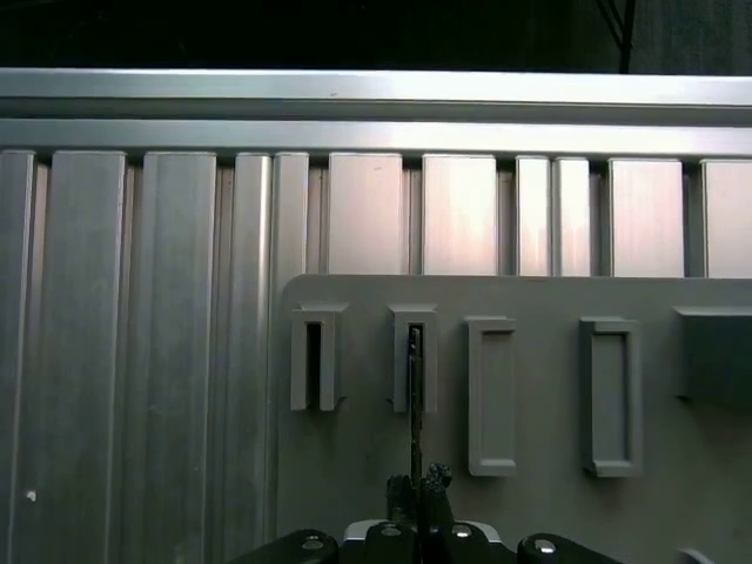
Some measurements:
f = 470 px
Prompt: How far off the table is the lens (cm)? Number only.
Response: 19.3

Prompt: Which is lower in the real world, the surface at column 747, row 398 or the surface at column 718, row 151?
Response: surface at column 718, row 151

